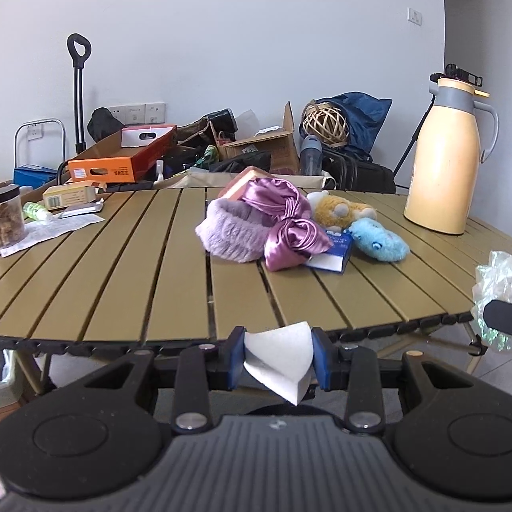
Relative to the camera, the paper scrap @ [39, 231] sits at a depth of 400 mm.
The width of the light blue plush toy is 41 mm.
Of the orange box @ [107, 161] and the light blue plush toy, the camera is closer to the light blue plush toy.
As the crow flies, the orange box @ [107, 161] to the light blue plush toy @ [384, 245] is 692 mm.
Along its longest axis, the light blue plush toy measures 85 mm.
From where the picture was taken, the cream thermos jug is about 476 mm away.
